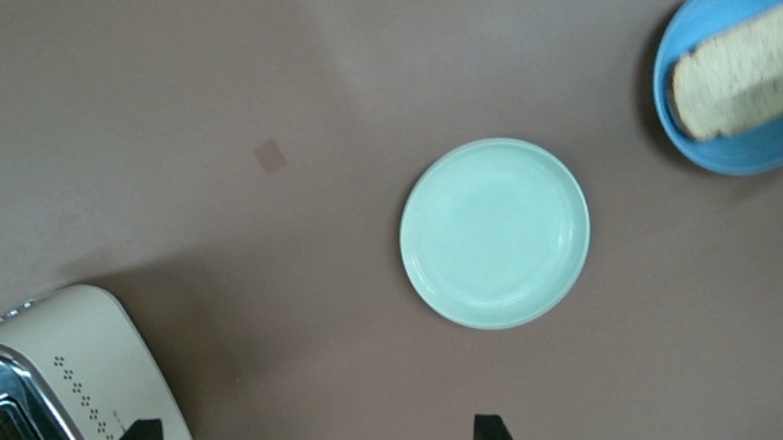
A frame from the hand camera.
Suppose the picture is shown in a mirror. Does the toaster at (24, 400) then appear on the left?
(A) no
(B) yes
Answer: (A) no
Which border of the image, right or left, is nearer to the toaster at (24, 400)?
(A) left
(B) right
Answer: (A) left
